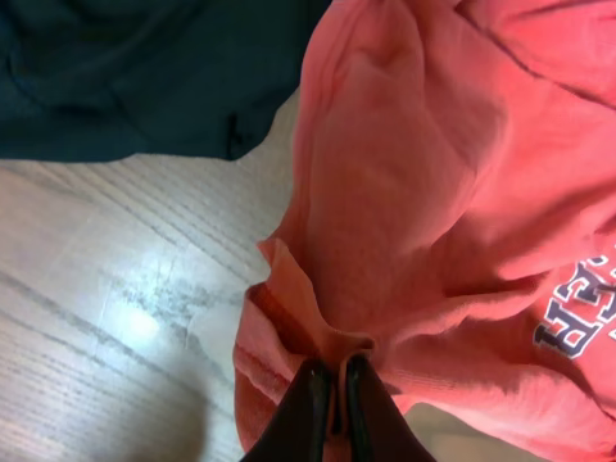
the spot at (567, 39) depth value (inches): 9.1
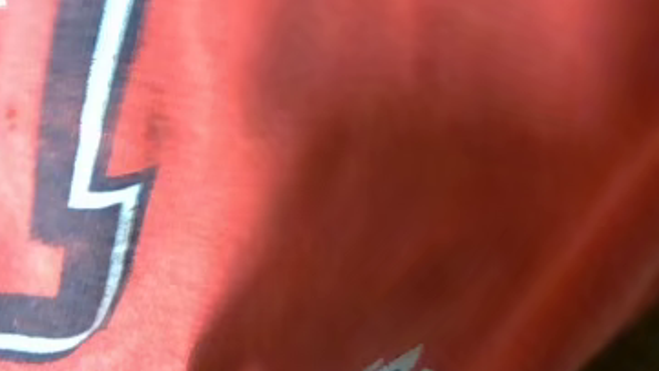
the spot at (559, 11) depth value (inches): 3.2
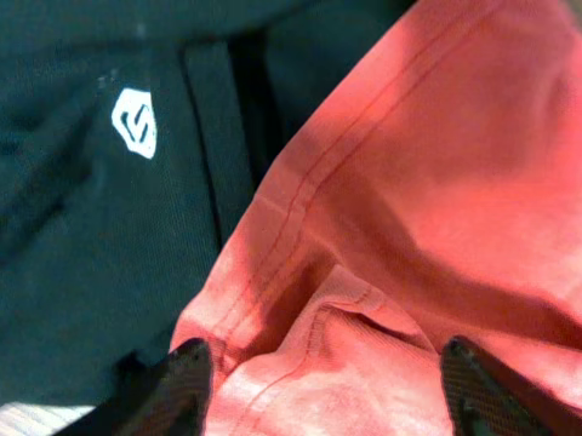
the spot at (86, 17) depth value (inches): 5.7
